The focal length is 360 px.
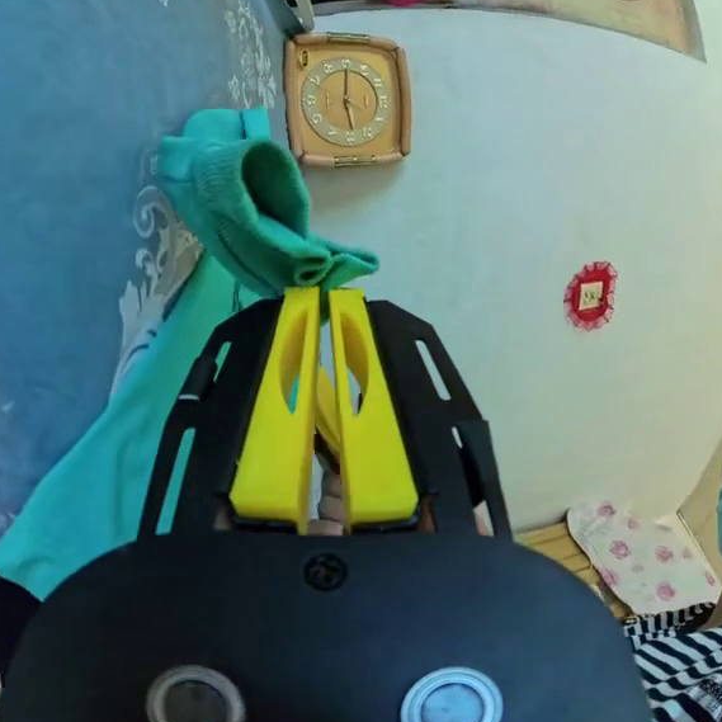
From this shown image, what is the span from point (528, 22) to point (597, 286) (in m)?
1.02

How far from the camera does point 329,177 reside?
1051mm

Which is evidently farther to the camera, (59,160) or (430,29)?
(430,29)

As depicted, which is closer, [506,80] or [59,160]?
[59,160]

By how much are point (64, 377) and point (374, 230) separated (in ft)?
3.58

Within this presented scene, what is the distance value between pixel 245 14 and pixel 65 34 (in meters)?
0.53

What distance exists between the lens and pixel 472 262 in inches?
47.49

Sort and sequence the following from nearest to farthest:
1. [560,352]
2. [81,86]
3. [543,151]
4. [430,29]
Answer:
1. [81,86]
2. [430,29]
3. [543,151]
4. [560,352]

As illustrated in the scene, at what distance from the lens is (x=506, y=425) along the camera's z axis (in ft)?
5.25

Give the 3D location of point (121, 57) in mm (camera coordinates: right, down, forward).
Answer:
(-201, -251, 182)

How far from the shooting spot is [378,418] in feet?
0.27

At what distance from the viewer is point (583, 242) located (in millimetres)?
1164

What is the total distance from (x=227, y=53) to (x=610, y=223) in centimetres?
139.0

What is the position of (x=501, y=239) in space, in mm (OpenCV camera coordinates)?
(508, -414, 1164)

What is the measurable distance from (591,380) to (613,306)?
1.179 ft

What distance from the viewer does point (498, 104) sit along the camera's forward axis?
93.4 centimetres

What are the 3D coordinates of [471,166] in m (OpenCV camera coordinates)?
(0.382, -0.627, 1.040)

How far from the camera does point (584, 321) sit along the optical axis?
1.33 metres

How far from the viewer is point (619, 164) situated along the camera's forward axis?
1.01 m

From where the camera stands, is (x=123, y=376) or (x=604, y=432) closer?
(x=123, y=376)

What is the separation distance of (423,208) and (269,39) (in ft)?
2.33

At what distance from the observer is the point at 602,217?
3.655ft

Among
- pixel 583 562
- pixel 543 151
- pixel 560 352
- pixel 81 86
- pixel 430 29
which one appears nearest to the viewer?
pixel 81 86
